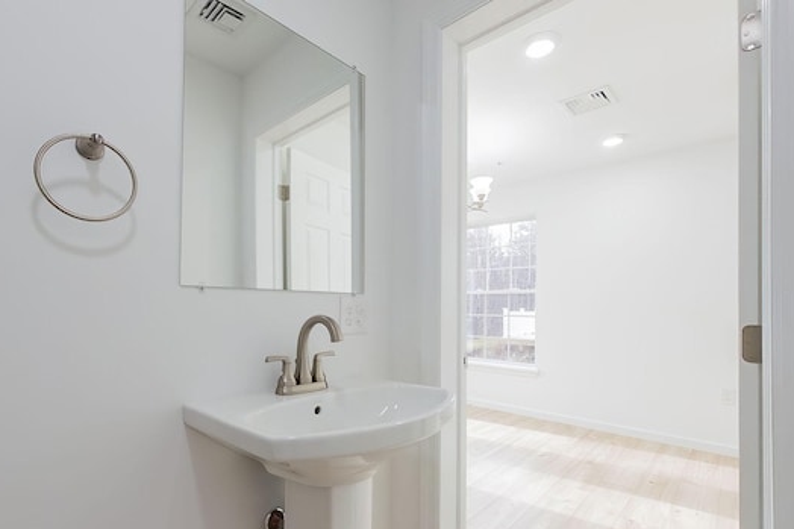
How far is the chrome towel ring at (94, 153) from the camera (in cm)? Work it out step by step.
Opposite edges: (33, 177), (137, 177)
Real size ≈ 21.6 cm
Size in pixels = 137 - 33 = 104 px
Focal length ≈ 390 px
Depth = focal length * real size / size in pixels = 390 * 21.6 / 104 = 81.0 cm
